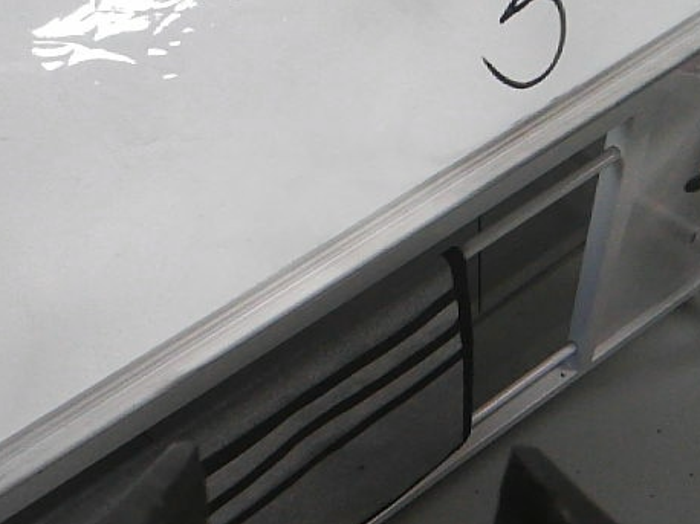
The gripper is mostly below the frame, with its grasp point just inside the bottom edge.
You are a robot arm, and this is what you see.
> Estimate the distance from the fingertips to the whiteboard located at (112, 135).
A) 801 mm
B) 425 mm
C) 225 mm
C
